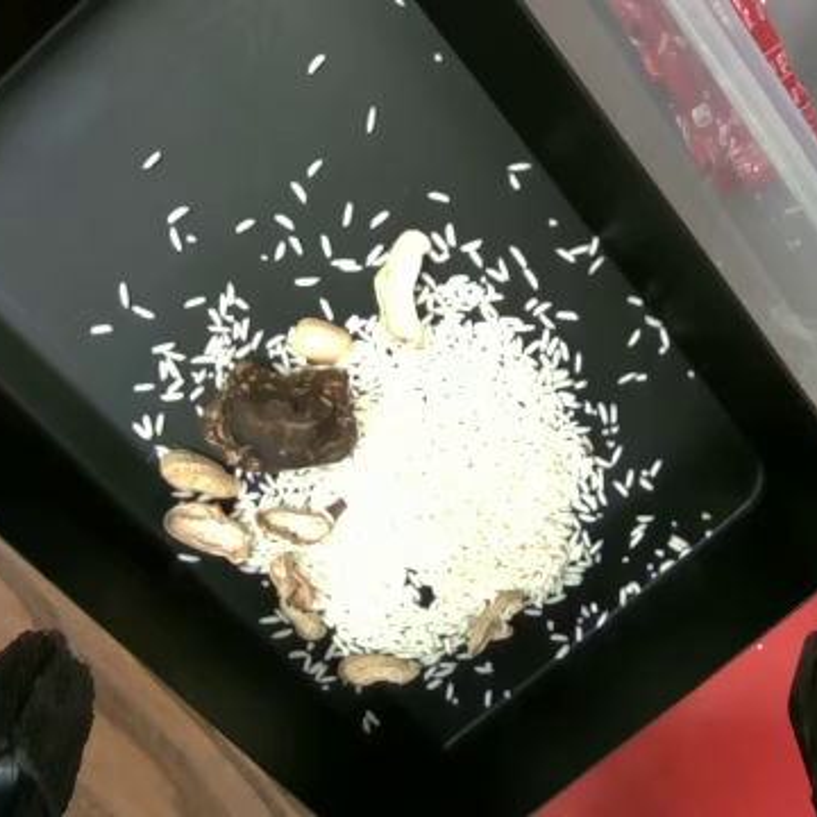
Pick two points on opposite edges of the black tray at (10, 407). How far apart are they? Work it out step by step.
True span ≈ 18.8 cm
Opposite edges: (73, 596), (557, 57)
Apparent span = √((557 − 73)² + (596 − 57)²) = 724 px
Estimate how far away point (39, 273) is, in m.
0.21
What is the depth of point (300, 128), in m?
0.21
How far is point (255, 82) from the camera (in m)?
0.20
